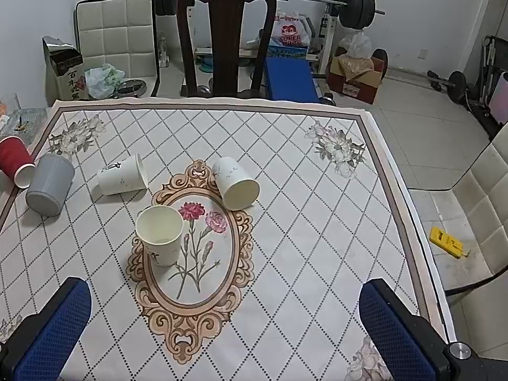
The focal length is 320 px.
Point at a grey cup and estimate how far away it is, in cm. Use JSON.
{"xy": [47, 192], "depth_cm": 54.2}
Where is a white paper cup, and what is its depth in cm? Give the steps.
Position in the image: (240, 190)
Edge pixels: (213, 166), (251, 205)
Size in the image = √((251 − 213)² + (205 − 166)²) = 54 px
Real size ≈ 10.4 cm
Depth = focal length × real size / size in the image = 320 × 10.4 / 54 = 61.6 cm
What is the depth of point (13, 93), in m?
0.79
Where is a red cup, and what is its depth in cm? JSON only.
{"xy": [12, 157], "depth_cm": 60.2}
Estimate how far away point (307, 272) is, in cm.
52.9
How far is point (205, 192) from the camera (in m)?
0.64
